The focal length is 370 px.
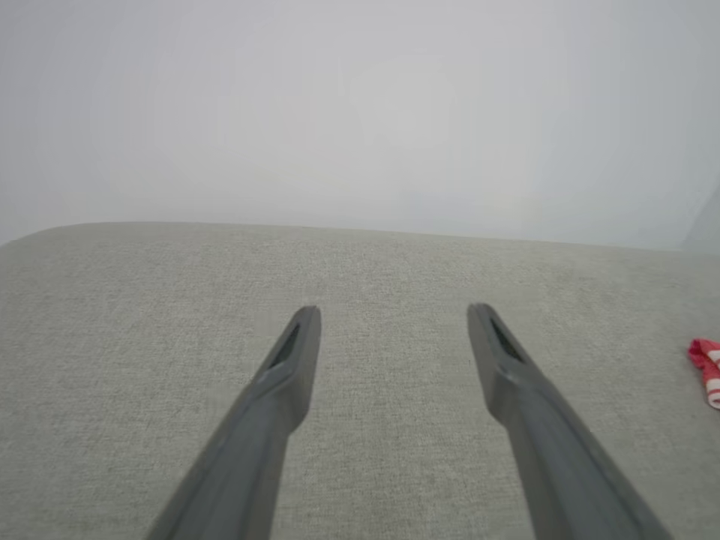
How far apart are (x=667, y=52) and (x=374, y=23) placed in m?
0.430

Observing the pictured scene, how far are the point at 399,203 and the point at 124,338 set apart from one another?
16.16 inches

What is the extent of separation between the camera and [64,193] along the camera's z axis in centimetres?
52.9

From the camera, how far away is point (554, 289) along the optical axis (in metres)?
0.331

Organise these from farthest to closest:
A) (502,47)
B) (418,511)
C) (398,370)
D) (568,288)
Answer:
1. (502,47)
2. (568,288)
3. (398,370)
4. (418,511)

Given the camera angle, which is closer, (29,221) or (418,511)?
(418,511)

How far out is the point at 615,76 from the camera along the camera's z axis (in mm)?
489

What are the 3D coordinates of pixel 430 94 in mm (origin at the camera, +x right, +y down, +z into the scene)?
(96, -239, 489)

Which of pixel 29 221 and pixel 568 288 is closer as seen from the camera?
pixel 568 288

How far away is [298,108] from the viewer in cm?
48.9

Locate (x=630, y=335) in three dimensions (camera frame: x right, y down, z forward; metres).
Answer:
(0.219, 0.054, 0.280)

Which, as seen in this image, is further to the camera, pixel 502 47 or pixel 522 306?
pixel 502 47

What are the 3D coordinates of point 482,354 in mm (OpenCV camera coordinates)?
(30, 21, 89)

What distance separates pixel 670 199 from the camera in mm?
612

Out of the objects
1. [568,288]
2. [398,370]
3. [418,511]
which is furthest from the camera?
[568,288]

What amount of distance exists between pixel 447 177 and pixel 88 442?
50.5cm

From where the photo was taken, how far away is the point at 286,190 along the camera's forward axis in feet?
1.808

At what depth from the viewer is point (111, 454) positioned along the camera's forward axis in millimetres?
196

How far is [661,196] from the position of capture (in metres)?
0.605

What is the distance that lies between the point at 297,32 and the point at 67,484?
0.466m

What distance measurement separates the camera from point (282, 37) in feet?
1.446

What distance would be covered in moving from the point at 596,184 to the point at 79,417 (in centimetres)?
70.0

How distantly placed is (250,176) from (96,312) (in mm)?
300
